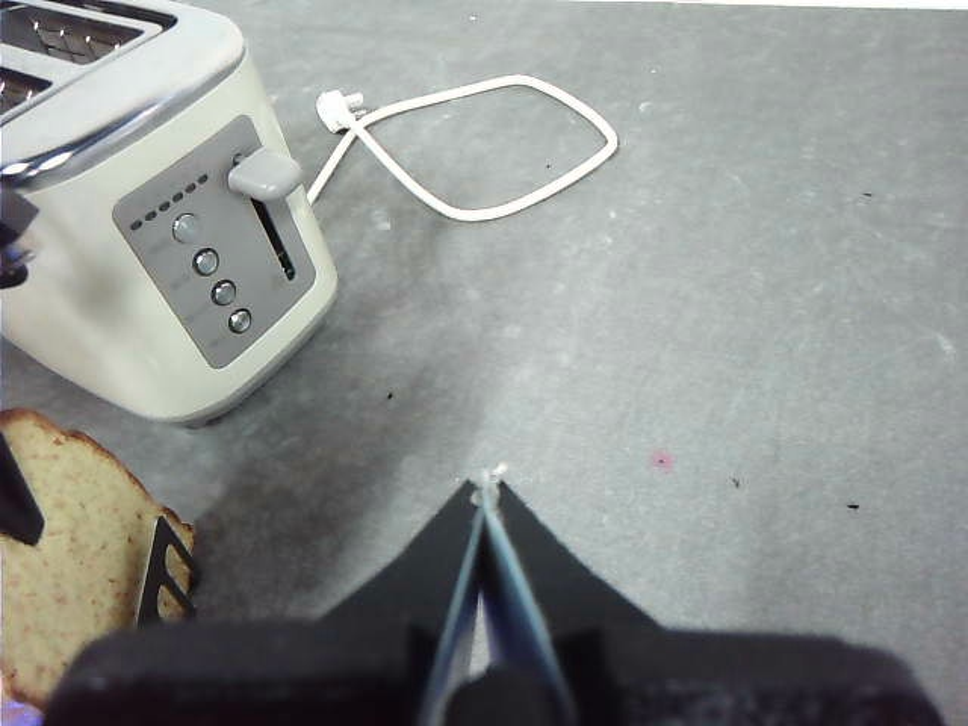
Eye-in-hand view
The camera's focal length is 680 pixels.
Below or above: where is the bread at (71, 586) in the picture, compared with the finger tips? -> below
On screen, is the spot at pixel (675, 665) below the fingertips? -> yep
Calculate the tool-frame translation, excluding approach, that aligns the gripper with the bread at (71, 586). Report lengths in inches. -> 5.8 in left, 3.4 in down
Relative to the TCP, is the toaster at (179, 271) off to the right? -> nope
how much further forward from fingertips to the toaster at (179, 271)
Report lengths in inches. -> 7.8 in
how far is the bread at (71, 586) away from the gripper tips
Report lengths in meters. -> 0.188 m
